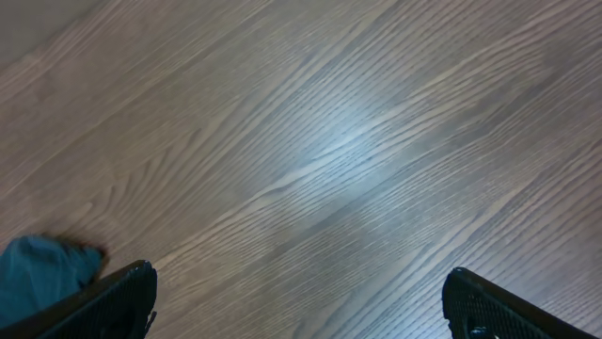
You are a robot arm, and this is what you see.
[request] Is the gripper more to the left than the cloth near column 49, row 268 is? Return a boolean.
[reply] false
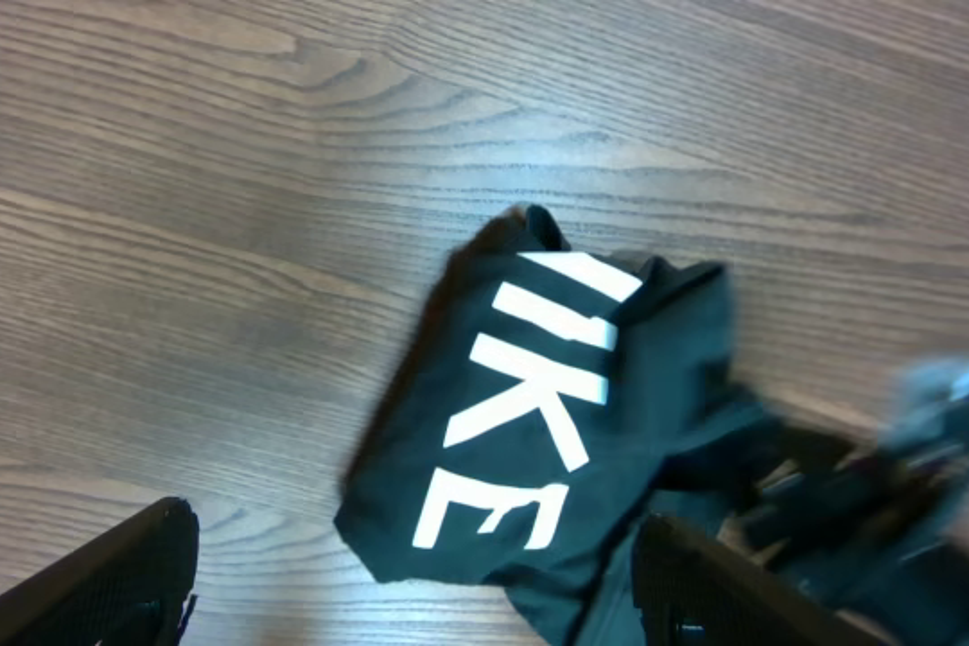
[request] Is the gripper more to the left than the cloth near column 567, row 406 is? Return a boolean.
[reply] true
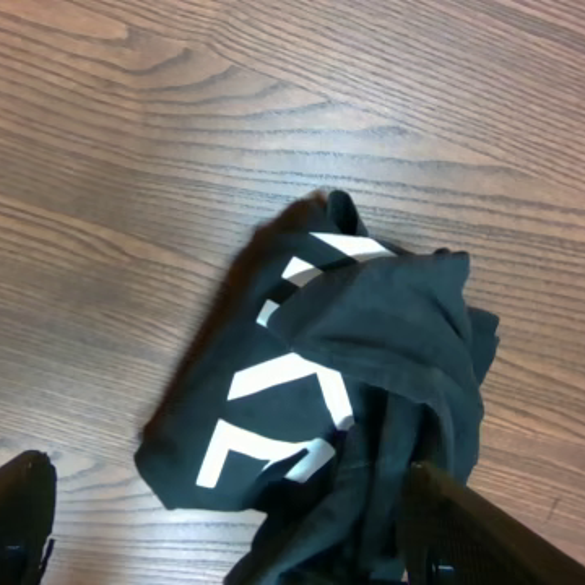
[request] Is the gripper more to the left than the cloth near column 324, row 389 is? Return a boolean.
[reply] true
